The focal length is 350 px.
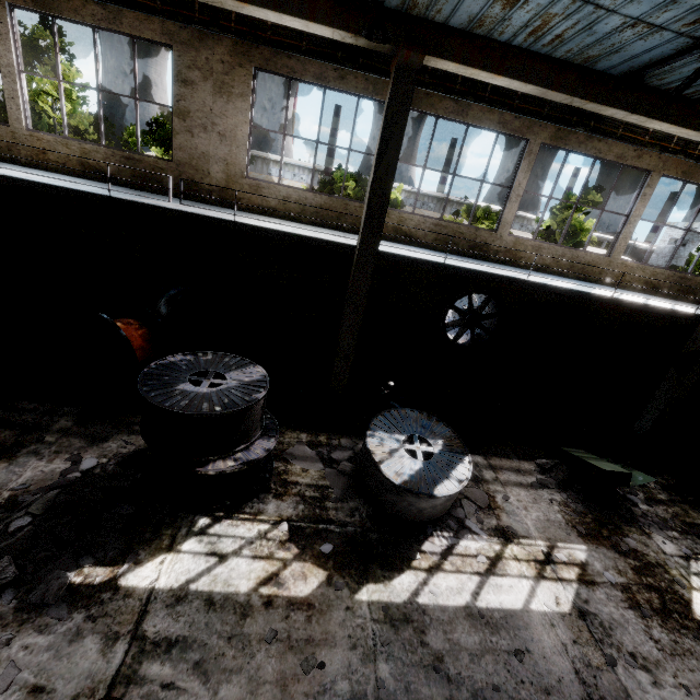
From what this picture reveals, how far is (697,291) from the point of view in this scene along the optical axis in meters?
12.4

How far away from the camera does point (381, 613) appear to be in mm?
4855

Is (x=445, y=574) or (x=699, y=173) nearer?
(x=445, y=574)

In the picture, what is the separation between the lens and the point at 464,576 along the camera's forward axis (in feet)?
18.4

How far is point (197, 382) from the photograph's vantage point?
6.32 metres

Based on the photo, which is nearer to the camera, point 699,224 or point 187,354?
point 187,354

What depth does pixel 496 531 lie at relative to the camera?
6578 mm

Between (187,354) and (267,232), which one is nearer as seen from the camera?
(187,354)

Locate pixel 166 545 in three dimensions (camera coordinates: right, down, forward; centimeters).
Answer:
(-268, 285, 511)

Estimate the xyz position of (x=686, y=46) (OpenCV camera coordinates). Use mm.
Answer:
(7444, -6717, 7746)

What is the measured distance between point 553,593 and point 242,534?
510cm

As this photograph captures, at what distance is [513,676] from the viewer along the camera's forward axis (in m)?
4.48

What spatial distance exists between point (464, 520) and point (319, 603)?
319cm

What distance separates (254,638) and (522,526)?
5.17 m

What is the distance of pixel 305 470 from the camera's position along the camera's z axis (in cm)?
700

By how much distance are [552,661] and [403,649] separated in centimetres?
210

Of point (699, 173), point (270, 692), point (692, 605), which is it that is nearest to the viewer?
point (270, 692)

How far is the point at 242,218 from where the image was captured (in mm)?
8938

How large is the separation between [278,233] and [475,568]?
7916 mm

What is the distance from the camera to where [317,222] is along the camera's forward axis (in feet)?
34.9

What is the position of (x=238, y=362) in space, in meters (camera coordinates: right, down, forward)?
(-2.16, 0.25, 6.82)

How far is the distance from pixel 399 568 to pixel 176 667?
10.4ft

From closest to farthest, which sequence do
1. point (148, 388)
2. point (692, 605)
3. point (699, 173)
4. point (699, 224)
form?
point (148, 388) → point (692, 605) → point (699, 173) → point (699, 224)
